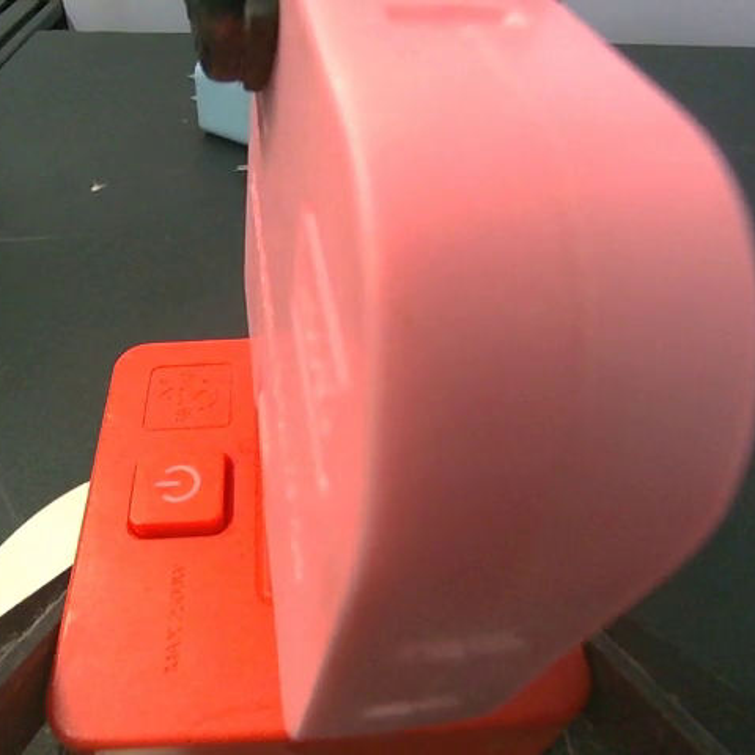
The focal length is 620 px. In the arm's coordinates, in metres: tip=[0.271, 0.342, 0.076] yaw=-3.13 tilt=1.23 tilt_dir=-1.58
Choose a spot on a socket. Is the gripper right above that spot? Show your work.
Socket: pixel (169, 629)
Where the gripper would land: (297, 729)
Error right in the picture ≈ -0.017 m
Error up in the picture ≈ -0.016 m (as if seen from straight overhead; perspective puts the point's pixel above the landing spot)
Picture right, in the arm's axes = (cos(yaw), sin(yaw)) = (cos(-3.13), sin(-3.13)) = (-1.000, -0.012)
Picture up, in the arm's axes = (-sin(yaw), cos(yaw)) = (0.012, -1.000)
Move = error right · picture right + error up · picture up = -0.017 · (-1.000, -0.012) + (-0.016) · (0.012, -1.000) = (0.017, 0.016) m
Goal = tip + move = (0.271, 0.342) + (0.017, 0.016) = (0.288, 0.358) m
Length of the move = √(0.017² + 0.016²) = 0.023 m
Lined up (within 0.02 m)? 0.023 ≥ 0.02, so no
